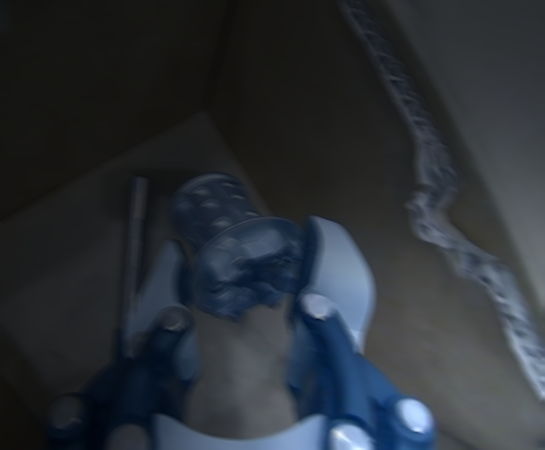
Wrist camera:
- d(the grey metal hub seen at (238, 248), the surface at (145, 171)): 5 in
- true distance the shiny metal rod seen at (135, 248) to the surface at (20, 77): 5 in
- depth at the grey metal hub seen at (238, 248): 4 in
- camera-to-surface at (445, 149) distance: 4 in
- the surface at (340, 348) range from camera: 3 in
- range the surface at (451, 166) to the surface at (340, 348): 3 in
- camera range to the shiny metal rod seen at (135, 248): 8 in
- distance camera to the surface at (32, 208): 7 in
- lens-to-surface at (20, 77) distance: 4 in
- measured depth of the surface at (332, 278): 4 in
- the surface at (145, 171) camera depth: 8 in
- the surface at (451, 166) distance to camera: 4 in
